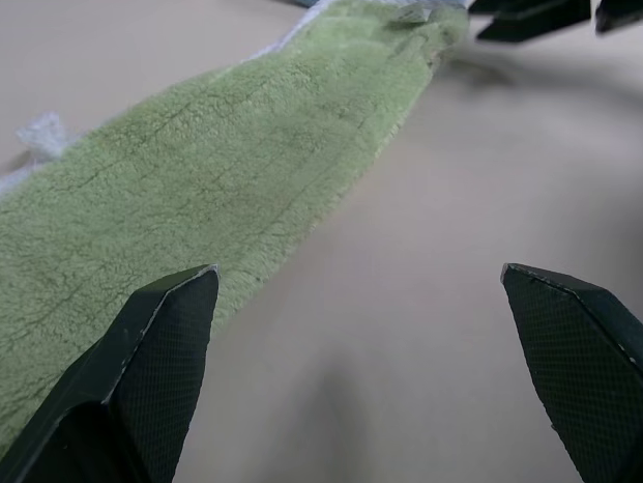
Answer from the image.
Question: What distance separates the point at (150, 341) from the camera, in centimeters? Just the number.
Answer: 6.5

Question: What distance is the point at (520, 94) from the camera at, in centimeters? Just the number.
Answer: 25.4

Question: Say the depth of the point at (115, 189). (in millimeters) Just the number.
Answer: 144

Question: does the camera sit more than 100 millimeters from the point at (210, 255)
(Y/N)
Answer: Y.

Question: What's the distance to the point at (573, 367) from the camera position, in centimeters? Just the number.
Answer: 7.2

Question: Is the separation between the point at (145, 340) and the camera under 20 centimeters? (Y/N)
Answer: Y.

